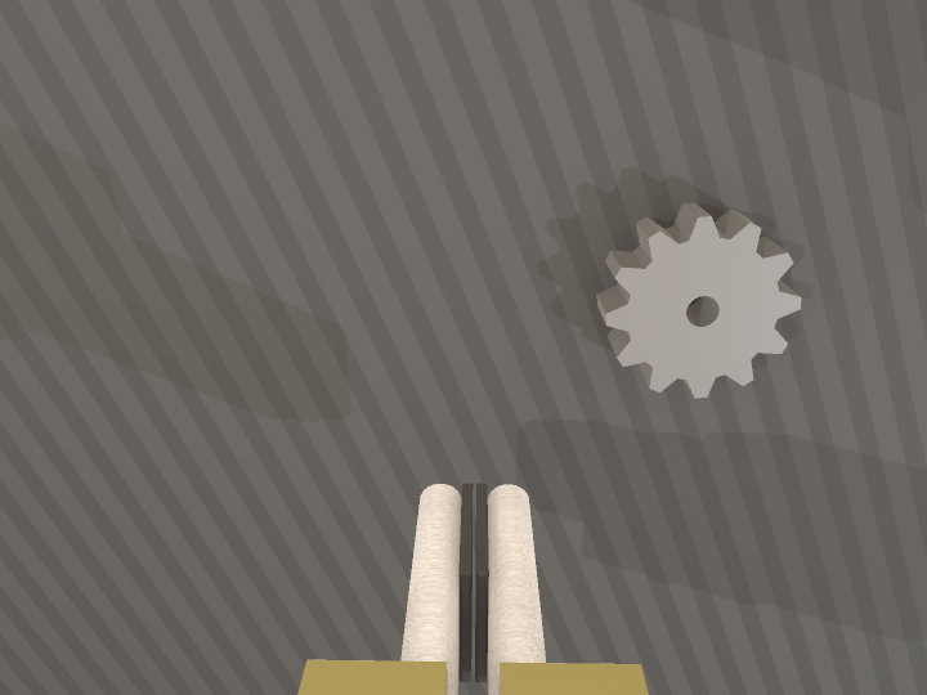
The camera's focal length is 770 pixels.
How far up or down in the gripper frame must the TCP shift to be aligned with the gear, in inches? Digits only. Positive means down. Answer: -1.4
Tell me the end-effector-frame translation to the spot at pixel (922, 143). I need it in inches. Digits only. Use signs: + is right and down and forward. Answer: 3.5, -2.7, 1.4
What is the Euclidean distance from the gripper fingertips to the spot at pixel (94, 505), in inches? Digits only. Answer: 4.0
